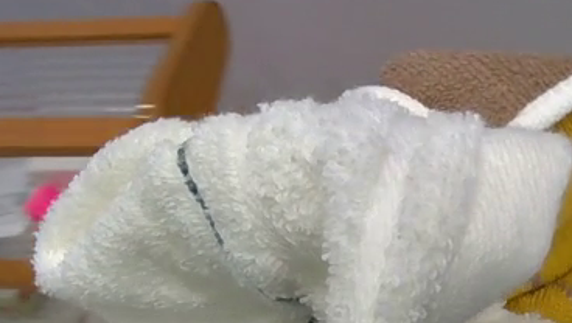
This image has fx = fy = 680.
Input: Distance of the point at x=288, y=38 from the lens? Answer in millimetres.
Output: about 505 mm
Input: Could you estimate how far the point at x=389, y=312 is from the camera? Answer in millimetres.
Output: about 94 mm
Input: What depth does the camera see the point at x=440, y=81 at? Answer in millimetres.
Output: about 143 mm
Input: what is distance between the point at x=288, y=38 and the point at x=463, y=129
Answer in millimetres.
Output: about 412 mm
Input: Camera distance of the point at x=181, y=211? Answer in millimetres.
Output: about 121 mm
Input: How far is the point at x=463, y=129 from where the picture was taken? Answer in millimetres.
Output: about 102 mm
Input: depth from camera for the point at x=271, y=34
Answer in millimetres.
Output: about 512 mm
